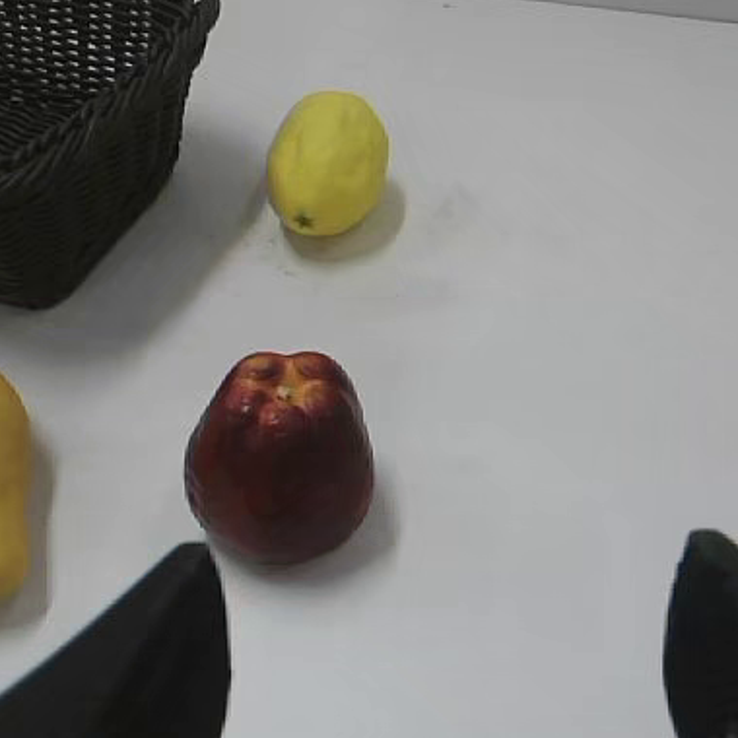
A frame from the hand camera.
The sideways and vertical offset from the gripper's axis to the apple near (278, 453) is 0.057 m left and 0.075 m down.
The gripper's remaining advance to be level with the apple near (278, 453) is 0.197 m.
